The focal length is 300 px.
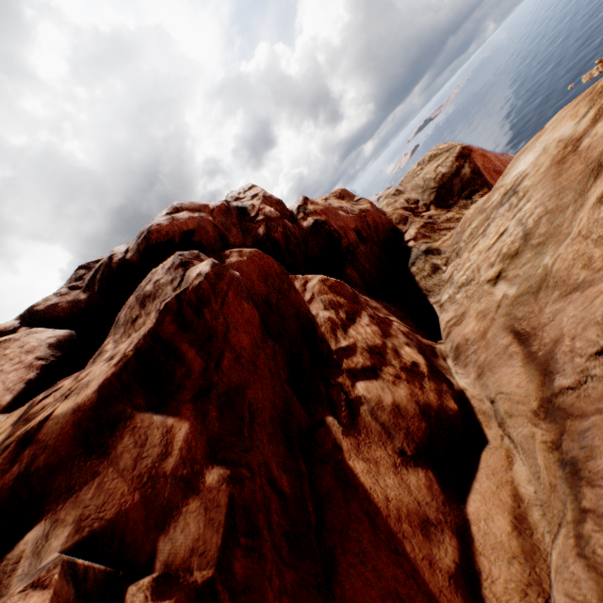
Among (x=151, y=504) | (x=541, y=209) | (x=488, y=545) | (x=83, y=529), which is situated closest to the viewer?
(x=83, y=529)

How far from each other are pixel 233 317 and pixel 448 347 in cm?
750

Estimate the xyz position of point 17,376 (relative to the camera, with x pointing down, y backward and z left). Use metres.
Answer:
(1.66, -6.69, 6.30)

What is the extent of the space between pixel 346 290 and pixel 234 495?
7995 mm

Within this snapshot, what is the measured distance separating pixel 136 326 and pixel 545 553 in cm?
897

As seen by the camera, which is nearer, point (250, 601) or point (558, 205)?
point (250, 601)

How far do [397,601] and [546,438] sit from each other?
3.72 m

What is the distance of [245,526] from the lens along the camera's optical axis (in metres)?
4.32

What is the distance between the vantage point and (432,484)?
19.5 feet

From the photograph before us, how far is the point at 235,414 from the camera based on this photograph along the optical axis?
607 centimetres

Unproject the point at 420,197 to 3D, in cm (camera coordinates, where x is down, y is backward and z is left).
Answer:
(-741, -2147, -849)

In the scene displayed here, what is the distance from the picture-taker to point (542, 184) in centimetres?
870

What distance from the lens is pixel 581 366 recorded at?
525 centimetres

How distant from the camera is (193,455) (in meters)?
4.77

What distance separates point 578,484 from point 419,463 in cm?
251

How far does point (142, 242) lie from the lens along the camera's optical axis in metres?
10.2

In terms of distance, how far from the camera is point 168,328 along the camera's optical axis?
653 cm

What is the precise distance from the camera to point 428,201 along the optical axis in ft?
67.7

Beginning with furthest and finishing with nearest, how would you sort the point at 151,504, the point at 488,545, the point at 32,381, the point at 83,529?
the point at 32,381, the point at 488,545, the point at 151,504, the point at 83,529

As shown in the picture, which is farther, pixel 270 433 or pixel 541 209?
pixel 541 209

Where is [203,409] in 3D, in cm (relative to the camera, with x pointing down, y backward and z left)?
(201, -561, 183)

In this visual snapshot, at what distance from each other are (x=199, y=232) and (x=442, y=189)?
54.3ft

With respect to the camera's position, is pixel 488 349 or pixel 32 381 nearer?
pixel 32 381
